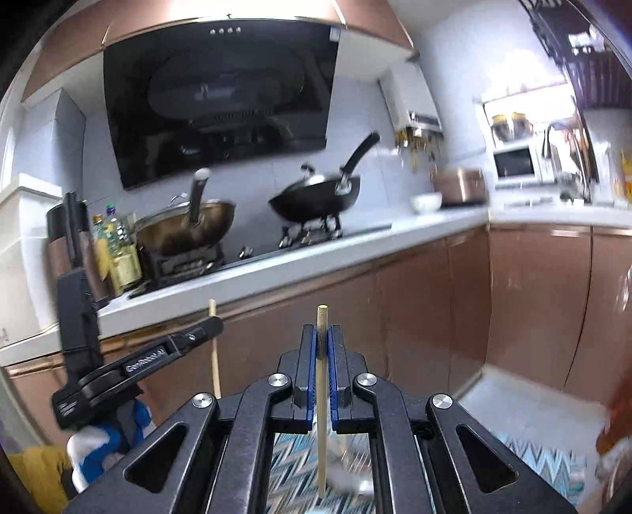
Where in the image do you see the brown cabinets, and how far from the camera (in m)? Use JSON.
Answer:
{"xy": [427, 316], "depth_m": 0.662}

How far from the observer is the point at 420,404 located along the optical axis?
67 millimetres

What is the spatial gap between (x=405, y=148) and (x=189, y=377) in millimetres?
1495

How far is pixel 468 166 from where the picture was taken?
4.057 feet

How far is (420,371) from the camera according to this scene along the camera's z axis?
688 mm

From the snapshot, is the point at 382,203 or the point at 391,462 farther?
the point at 382,203

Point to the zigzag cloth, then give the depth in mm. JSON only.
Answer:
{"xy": [292, 467], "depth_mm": 337}

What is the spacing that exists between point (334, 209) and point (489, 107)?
4.304 ft

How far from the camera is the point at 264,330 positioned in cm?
45.7

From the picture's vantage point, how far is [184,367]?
0.393 m

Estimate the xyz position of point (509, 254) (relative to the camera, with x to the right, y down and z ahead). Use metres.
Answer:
(0.720, -0.057, 0.730)

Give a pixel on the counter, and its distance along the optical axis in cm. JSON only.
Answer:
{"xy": [316, 253], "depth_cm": 48.3}

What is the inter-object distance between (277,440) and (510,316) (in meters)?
0.953

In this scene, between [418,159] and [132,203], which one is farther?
[418,159]

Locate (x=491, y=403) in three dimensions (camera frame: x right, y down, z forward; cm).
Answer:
(76.0, 59.8, 77.0)

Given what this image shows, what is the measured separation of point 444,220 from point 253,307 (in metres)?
0.576

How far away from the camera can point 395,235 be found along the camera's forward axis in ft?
1.846

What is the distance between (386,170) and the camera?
1.244 m

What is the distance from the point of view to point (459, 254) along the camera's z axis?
70.4 cm

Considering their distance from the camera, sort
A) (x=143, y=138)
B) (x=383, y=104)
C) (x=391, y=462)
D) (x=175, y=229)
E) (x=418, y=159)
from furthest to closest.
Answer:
1. (x=418, y=159)
2. (x=383, y=104)
3. (x=143, y=138)
4. (x=175, y=229)
5. (x=391, y=462)
